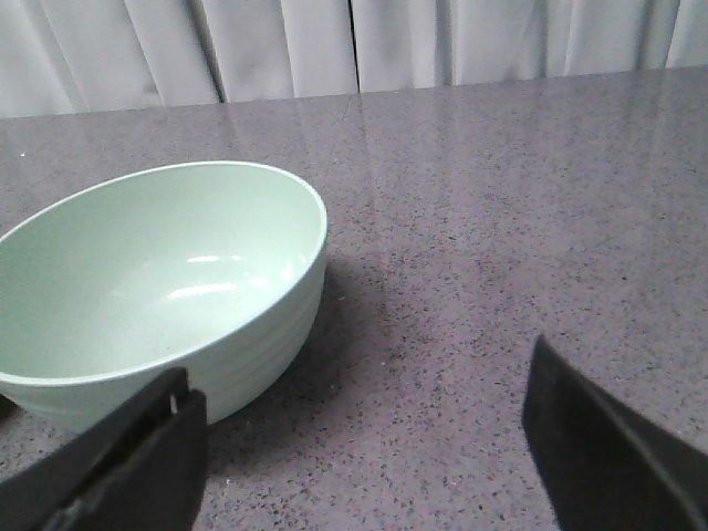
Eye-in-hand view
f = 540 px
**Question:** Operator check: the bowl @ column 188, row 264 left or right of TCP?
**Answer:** left

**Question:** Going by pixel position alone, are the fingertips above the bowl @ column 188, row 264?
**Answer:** no

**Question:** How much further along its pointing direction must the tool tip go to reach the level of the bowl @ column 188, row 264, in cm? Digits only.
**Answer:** 26.7

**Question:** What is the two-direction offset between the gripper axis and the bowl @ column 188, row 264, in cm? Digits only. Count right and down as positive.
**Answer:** [-12.2, 7.5]

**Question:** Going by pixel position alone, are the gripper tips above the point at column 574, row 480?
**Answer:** yes

